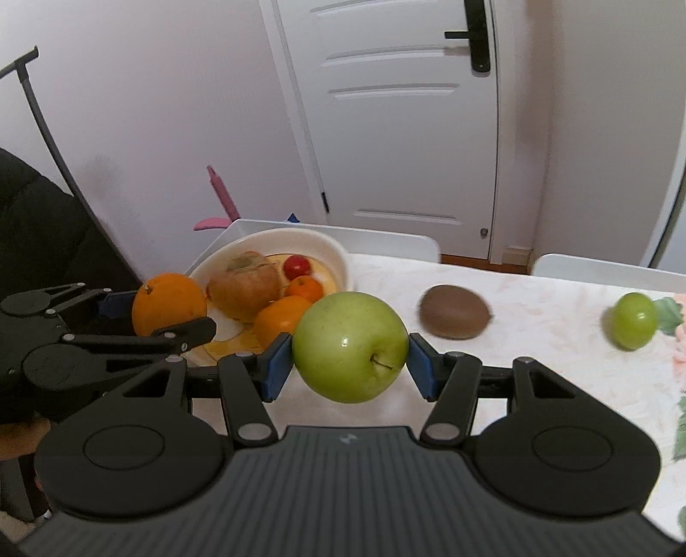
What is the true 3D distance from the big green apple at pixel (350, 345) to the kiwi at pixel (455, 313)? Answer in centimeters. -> The kiwi at pixel (455, 313) lies at a distance from the big green apple at pixel (350, 345) of about 16.6 centimeters.
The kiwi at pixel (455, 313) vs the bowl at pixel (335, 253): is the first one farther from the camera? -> No
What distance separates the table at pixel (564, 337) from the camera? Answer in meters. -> Looking through the camera, the table at pixel (564, 337) is about 0.237 meters away.
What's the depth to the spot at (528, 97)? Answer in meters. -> Measured from the camera, the spot at (528, 97) is 0.810 meters away.
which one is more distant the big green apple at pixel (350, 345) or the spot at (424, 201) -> Out of the big green apple at pixel (350, 345) and the spot at (424, 201), the one further from the camera is the spot at (424, 201).
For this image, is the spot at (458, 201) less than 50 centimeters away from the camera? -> No
